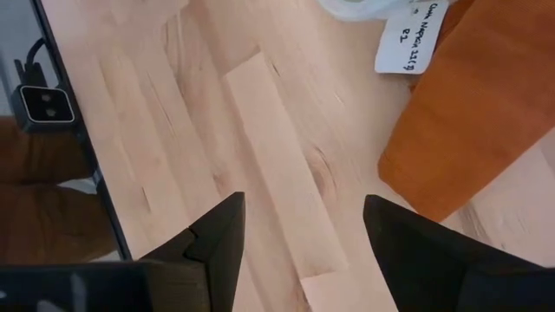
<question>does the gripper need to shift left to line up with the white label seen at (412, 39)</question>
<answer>No.</answer>
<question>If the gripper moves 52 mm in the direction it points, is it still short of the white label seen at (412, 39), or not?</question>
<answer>Yes.</answer>
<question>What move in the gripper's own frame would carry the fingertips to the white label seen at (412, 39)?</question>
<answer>Right by 77 mm, up by 64 mm, forward by 98 mm.</answer>
